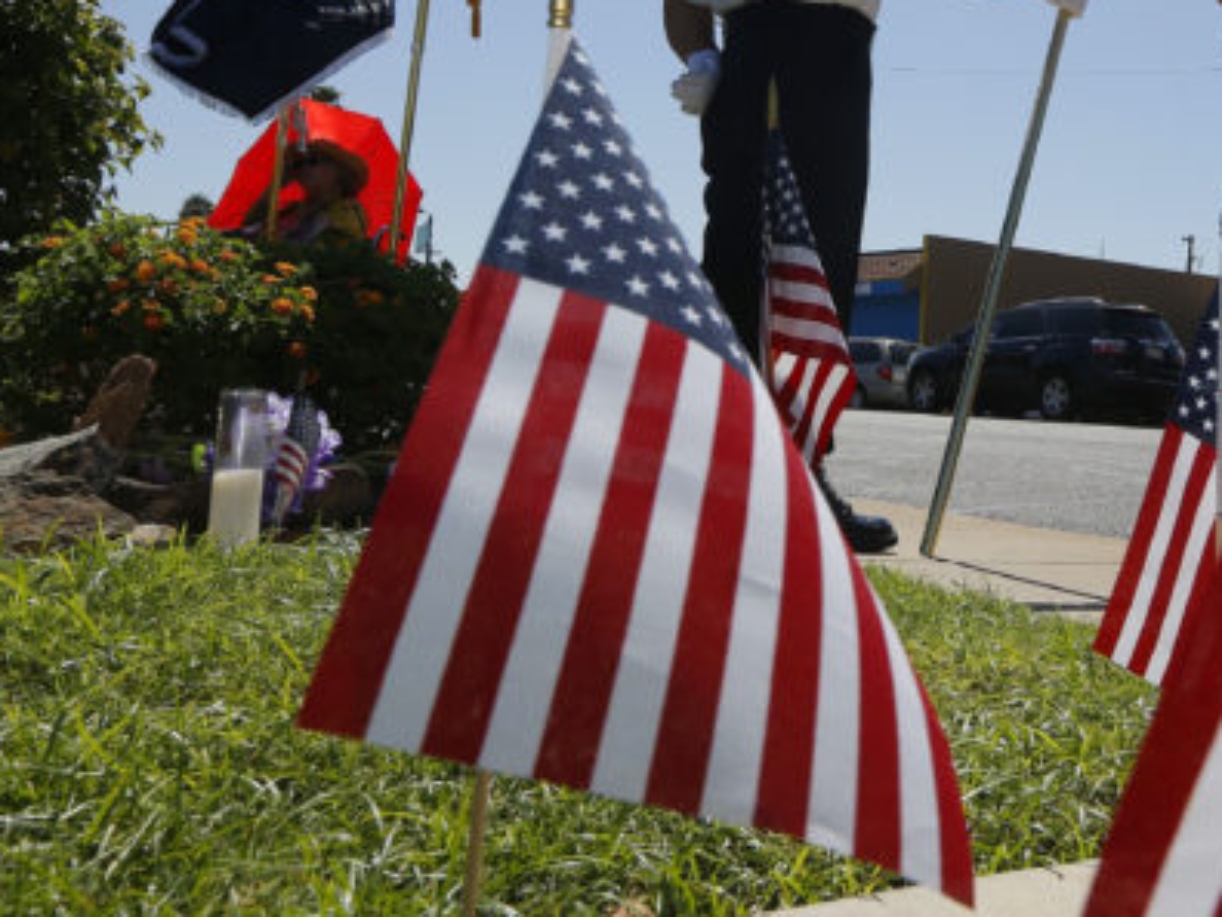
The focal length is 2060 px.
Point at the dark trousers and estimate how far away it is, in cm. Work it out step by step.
Pixel: (813, 143)
Opposite edges: (757, 347), (806, 4)
Size in the image = √((806 - 757)² + (347 - 4)²) = 346 px
Real size ≈ 74.7 cm
Distance from the camera = focal length · real size / size in the image = 2060 · 74.7 / 346 = 444.7 cm
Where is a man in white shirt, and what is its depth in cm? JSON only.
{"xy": [813, 16], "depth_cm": 442.1}
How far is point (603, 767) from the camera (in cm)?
208.0
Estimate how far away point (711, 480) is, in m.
2.153
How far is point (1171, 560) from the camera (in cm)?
341.0
